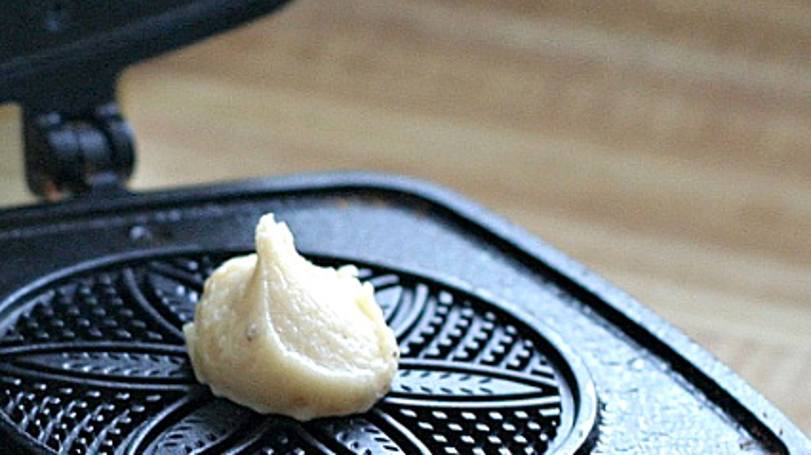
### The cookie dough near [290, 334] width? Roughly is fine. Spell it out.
thirty-nine millimetres

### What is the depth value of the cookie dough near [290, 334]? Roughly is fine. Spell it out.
six hundred thirty-nine millimetres

